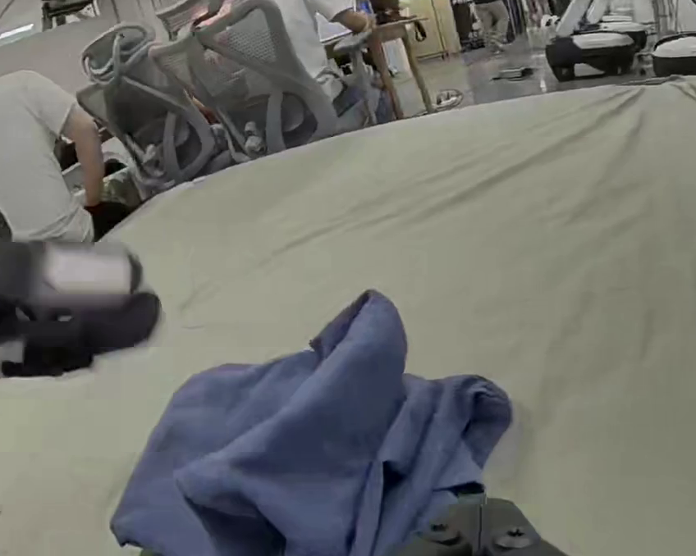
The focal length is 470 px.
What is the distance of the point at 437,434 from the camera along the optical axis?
240 mm

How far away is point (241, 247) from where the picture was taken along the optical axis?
70.0 cm

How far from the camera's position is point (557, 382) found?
0.263 meters

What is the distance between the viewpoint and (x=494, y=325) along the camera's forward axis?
13.10 inches

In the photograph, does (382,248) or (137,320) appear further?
(382,248)

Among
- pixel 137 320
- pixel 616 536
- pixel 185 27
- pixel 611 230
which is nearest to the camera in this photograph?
pixel 616 536

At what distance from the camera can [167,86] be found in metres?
1.675

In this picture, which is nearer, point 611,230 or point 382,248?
point 611,230

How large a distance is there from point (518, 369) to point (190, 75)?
1.560 metres

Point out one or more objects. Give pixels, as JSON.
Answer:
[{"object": "shirt", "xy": [295, 450]}]

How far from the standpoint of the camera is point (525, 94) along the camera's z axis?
3.245 m

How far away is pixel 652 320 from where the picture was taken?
0.268 m

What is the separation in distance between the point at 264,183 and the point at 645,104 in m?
0.786

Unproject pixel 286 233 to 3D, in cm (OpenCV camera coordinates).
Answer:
(-9.1, -6.4, 67.8)

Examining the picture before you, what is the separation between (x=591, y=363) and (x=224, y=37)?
1.436 m

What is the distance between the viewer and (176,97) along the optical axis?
170.7 cm

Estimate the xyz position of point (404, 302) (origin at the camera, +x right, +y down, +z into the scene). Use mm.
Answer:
(49, 21, 407)

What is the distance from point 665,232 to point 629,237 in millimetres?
34
